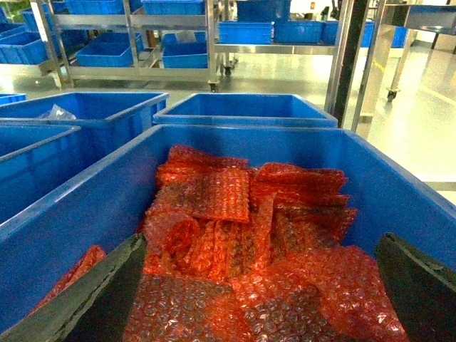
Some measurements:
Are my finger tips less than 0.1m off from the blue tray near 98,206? no
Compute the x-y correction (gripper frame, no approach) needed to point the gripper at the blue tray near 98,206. left by 0.152m, then down by 0.108m
